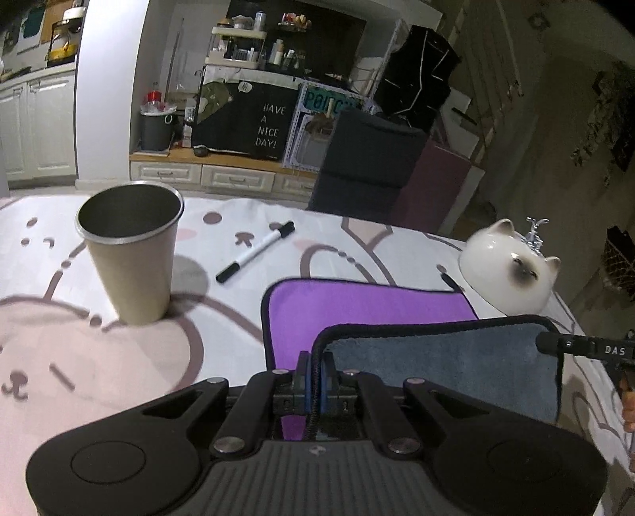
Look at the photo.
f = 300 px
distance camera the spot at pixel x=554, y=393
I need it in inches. 8.3 in
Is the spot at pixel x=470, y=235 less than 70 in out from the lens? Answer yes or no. No
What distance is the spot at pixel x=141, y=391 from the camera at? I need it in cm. 18.6 cm
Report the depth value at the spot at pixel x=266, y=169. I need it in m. 1.765 m
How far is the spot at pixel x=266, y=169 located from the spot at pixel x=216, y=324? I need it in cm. 172.7 cm
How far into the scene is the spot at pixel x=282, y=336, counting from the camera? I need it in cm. 25.9 cm
